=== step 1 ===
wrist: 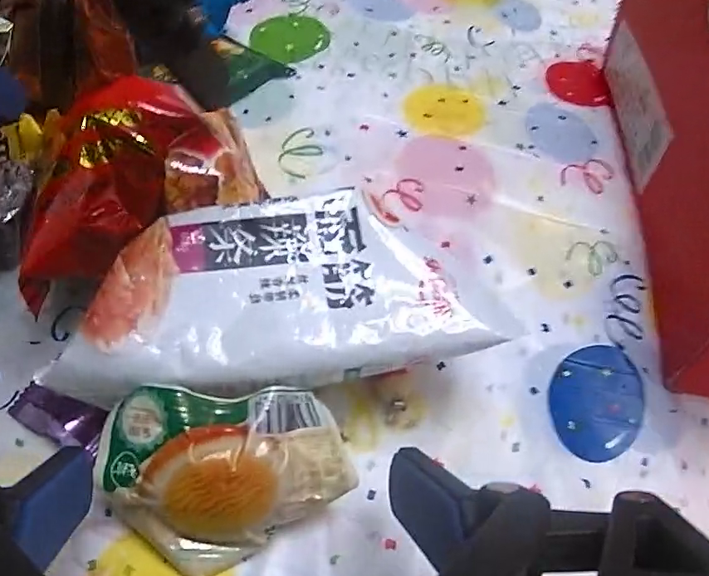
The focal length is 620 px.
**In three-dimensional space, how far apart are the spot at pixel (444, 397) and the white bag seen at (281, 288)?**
about 72 millimetres

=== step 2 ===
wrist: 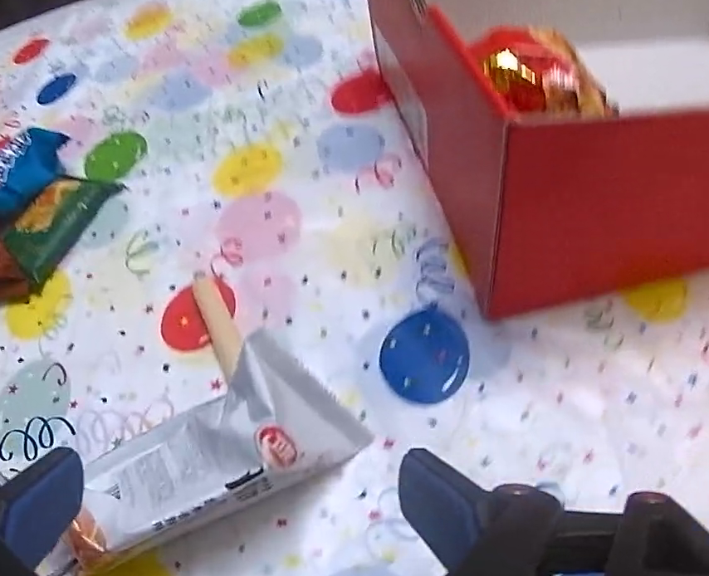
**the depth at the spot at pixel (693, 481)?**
about 216 millimetres

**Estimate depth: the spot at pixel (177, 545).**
about 220 millimetres

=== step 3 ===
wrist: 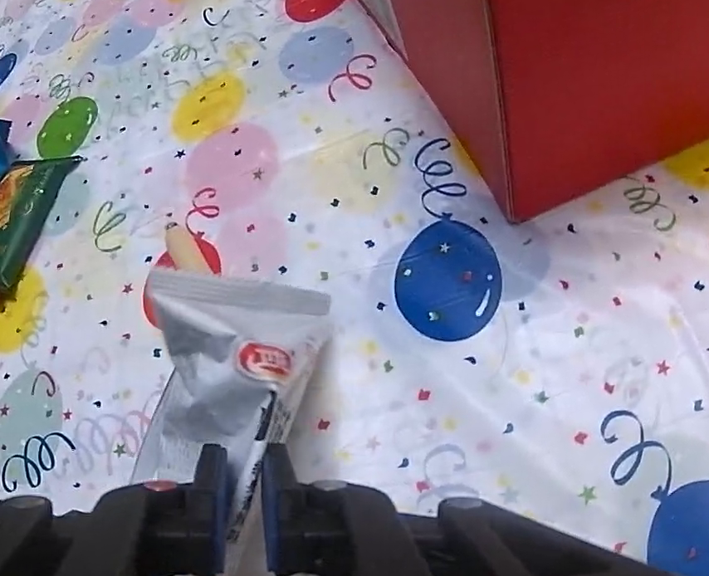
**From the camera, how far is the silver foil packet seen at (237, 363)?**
about 148 millimetres

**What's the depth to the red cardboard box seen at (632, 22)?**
about 155 millimetres

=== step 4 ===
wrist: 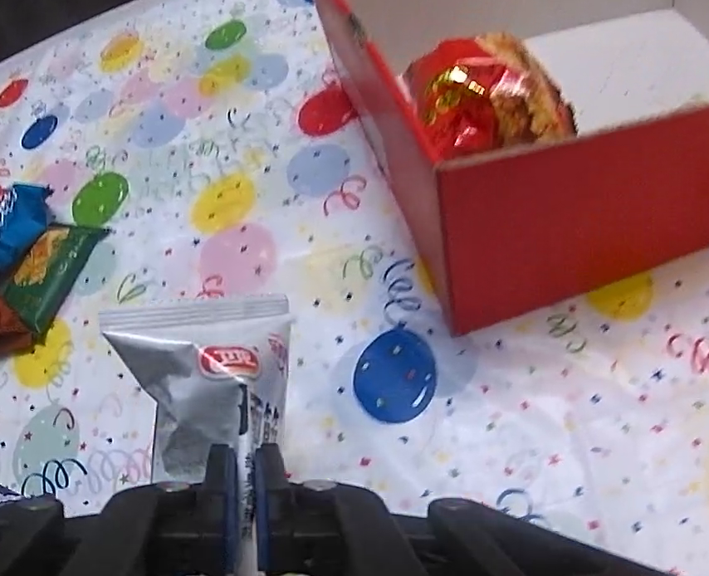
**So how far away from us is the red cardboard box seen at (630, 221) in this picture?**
about 249 millimetres

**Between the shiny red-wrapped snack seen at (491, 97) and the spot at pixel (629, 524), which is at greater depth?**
the shiny red-wrapped snack seen at (491, 97)

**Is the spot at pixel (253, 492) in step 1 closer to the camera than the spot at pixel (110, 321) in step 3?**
yes

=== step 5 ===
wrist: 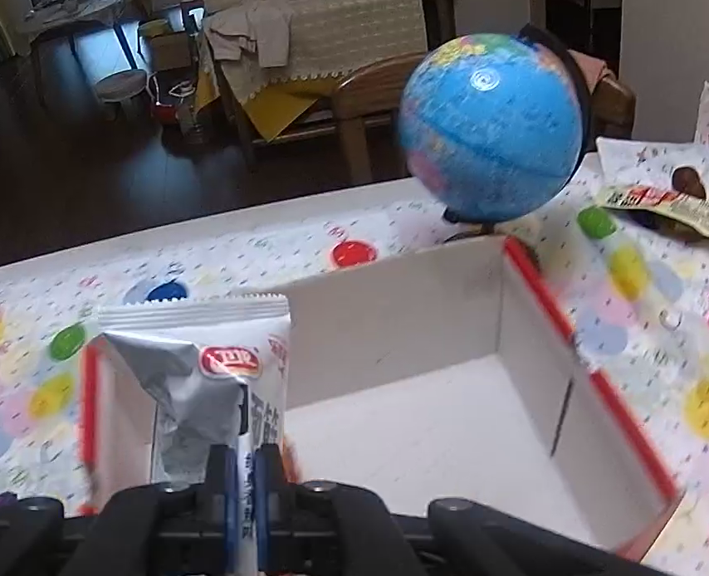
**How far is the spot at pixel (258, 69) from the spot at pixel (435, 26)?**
about 622 millimetres

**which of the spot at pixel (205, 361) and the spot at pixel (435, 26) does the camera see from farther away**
the spot at pixel (435, 26)

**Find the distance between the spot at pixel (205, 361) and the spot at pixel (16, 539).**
about 78 millimetres

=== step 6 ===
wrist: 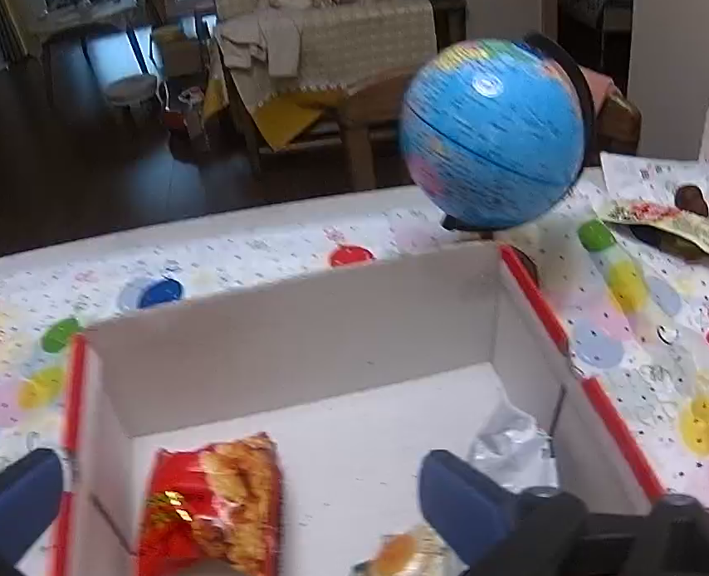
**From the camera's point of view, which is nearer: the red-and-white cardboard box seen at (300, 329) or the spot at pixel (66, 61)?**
the red-and-white cardboard box seen at (300, 329)

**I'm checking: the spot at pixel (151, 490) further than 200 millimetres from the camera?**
yes

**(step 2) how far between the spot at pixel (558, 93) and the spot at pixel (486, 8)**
about 128 millimetres

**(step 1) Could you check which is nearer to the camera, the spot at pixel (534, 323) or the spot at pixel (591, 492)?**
the spot at pixel (591, 492)

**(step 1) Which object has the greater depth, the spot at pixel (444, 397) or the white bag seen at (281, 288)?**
the spot at pixel (444, 397)

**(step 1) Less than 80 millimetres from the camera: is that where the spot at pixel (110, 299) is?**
no

